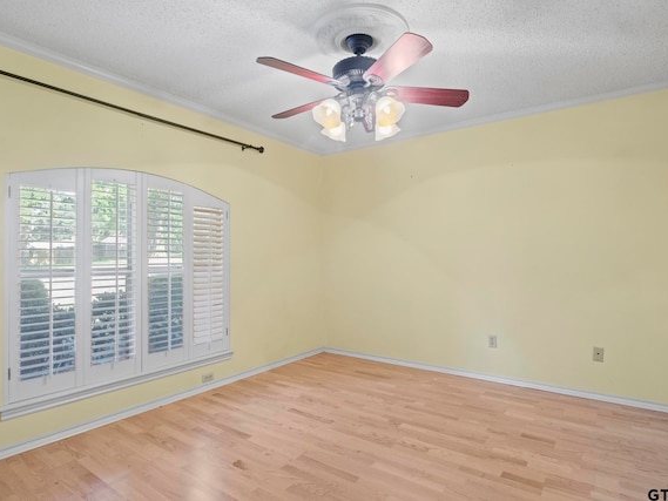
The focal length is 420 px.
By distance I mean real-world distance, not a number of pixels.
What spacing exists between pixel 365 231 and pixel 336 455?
2.66m

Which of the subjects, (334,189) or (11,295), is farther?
(334,189)

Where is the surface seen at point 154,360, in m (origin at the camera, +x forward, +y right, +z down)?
(3.35, -1.43, 0.88)

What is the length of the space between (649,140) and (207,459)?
3917 millimetres

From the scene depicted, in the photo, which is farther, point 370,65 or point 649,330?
point 649,330

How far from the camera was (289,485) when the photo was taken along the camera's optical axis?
233 centimetres

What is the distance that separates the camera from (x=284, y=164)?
182 inches

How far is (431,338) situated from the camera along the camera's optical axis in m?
4.27

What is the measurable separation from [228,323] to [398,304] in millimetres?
1778

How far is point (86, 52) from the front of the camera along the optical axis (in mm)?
2809

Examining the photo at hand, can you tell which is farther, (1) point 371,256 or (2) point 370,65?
(1) point 371,256

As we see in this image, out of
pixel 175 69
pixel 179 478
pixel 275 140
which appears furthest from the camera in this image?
pixel 275 140

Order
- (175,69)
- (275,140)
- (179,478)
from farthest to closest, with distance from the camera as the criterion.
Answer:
(275,140) > (175,69) > (179,478)

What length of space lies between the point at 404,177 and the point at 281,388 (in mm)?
2461

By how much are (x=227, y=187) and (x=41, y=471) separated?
250 cm

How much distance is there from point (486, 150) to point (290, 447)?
3.07 metres

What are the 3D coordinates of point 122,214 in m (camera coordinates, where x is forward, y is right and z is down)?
(3.16, -1.59, -0.27)

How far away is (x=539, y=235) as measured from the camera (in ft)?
12.1

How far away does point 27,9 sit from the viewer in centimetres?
238

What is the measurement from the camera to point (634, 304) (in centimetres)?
330

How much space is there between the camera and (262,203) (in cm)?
433

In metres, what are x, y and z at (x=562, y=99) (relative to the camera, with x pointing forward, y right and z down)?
(3.50, 1.90, -1.26)

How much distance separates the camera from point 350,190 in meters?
4.92
